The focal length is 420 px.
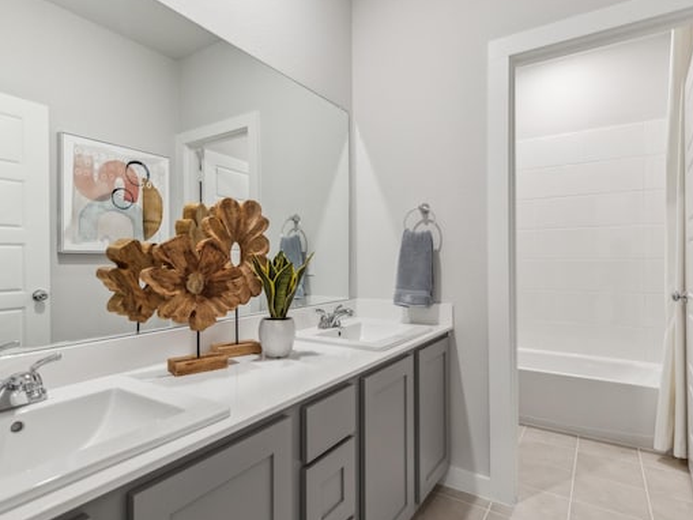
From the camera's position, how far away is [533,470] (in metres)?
2.19

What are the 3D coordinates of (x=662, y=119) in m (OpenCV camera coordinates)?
(2.10, -0.94, 2.90)

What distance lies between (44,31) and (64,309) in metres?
0.70

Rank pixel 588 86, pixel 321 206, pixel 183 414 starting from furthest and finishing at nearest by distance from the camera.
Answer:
pixel 588 86 > pixel 321 206 > pixel 183 414

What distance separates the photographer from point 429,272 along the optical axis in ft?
6.59

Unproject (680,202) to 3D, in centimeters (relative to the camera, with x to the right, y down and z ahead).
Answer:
(167, -29, 218)

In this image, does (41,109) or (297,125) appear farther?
(297,125)

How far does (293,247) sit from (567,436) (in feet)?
6.76

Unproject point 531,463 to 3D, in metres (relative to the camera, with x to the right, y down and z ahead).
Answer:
(0.97, 1.08, 2.26)

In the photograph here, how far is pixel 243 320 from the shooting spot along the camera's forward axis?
62.2 inches

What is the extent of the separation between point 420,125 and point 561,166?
1.66m

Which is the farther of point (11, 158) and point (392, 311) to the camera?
point (392, 311)

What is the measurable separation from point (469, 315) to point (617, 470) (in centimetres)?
117

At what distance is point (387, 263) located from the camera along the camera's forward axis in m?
2.22

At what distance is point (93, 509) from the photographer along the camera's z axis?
611 millimetres

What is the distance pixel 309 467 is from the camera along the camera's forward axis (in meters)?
1.06

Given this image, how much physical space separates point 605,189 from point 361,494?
2.79 m

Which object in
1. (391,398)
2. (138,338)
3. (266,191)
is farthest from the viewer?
(266,191)

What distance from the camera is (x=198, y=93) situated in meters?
1.40

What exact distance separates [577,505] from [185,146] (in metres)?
2.18

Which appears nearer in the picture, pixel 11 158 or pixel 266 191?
pixel 11 158

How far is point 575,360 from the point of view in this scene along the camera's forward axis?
3084 millimetres

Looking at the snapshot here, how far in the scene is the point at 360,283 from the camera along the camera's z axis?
229 centimetres
